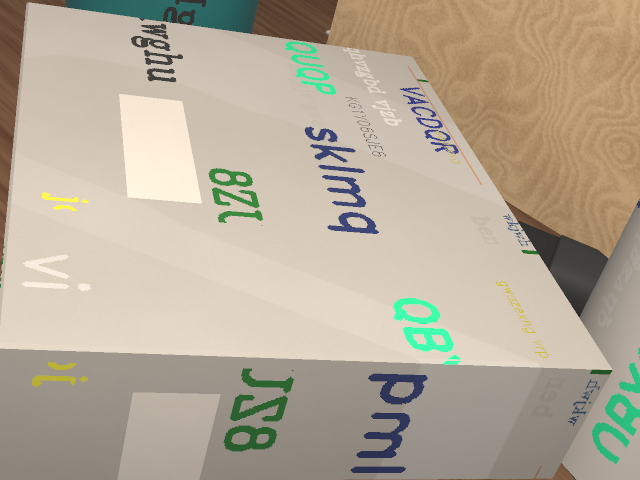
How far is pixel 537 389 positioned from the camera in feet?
0.74

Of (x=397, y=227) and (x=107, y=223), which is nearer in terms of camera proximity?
(x=107, y=223)

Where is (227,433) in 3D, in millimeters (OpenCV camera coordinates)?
(-21, 43, 213)

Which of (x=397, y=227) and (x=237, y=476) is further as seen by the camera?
(x=397, y=227)

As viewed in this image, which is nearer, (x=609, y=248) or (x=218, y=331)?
(x=218, y=331)

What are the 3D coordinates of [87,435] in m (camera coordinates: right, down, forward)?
(-0.050, 0.042, 0.204)

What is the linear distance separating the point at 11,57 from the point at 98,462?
212 millimetres

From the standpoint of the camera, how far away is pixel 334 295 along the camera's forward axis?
22.4 cm

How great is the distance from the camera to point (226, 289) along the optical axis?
216 millimetres

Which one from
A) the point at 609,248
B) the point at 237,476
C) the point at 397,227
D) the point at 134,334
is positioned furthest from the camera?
the point at 609,248

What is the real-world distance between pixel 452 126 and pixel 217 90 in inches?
3.13

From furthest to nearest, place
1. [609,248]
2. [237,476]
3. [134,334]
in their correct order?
[609,248], [237,476], [134,334]

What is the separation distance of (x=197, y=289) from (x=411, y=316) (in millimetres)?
51

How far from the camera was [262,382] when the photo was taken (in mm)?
205

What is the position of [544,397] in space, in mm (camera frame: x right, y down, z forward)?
(54, 38, 228)

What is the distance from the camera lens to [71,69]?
28.5 centimetres

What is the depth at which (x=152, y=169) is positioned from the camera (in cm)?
25.0

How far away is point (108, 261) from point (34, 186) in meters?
0.03

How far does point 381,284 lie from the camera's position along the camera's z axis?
0.762 feet

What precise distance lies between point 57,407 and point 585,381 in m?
0.12

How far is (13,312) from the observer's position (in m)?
0.19

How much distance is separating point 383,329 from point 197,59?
0.14 metres

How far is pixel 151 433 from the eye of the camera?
0.682 feet
